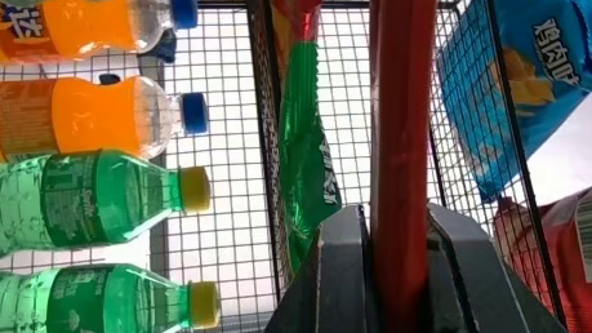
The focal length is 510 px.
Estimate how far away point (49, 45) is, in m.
0.340
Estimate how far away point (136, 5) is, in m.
0.353
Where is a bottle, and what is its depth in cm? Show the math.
Pixel: (103, 196)
Edge pixels: (63, 155), (72, 248)
Apparent span = sqrt((72 - 63)^2 + (248 - 155)^2) = 93 px
Actual span ≈ 5.5 cm
Distance from the camera = focal length * actual span / apparent span = 510 * 5.5 / 93 = 30.2 cm
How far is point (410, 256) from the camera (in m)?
0.067
